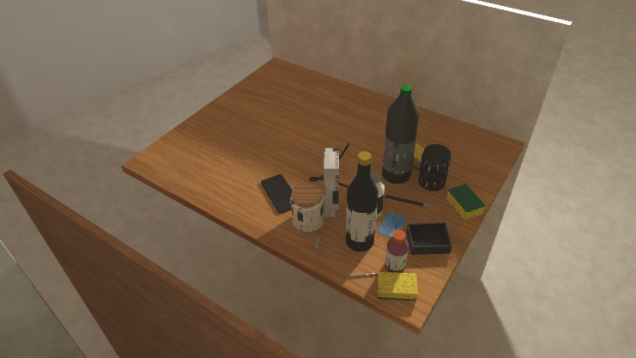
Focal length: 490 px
[request] Does the jar at pixel [307, 207] lie beyond 2.1 feet of the camera?
[reply] yes
[request] Compute the depth of the phone at pixel [278, 192] in camera coordinates. Use feet.
[reply] 4.7
[request] Estimate the true distance between the spot at [433, 75] and the spot at [493, 114]. Use feet.
[reply] 0.8
[request] Along the viewing direction, how far away is the sponge at pixel [397, 286], in feet?
[reply] 3.8
[request] How far off is the box at pixel [331, 182] from whoever took this picture, in feet?
[reply] 4.2
